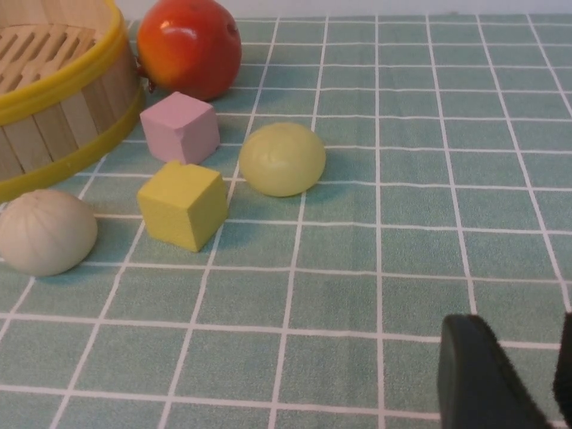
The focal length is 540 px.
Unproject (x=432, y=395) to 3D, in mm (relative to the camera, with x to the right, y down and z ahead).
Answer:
(66, 82, 242)

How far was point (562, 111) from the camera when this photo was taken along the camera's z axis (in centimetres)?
39.7

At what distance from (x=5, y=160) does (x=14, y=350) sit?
0.13 m

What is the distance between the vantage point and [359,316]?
276 millimetres

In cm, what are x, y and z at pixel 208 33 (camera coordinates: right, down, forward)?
(-5.4, -12.8, 38.8)

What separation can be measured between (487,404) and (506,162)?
312 millimetres

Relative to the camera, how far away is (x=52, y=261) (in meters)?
0.30

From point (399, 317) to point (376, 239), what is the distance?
0.186 ft

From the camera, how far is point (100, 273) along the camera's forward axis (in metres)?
0.31

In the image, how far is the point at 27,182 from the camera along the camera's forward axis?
0.36 m

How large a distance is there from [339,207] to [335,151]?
58 millimetres

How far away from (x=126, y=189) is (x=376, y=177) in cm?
16.5

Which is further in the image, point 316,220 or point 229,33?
point 229,33

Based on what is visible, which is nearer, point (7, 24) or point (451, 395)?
point (451, 395)

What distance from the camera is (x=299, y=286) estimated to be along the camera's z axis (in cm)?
29.3

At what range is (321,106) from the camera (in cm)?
42.2

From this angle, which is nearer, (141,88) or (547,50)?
(141,88)

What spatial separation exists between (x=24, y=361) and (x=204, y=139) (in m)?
0.17

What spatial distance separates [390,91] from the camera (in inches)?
17.01

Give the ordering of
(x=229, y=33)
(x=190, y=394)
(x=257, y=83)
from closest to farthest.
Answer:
1. (x=190, y=394)
2. (x=229, y=33)
3. (x=257, y=83)

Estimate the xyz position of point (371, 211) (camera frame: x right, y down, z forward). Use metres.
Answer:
(0.053, -0.002, 0.333)

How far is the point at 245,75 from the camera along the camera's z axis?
462mm

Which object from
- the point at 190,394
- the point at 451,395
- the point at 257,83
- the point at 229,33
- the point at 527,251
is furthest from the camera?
the point at 257,83
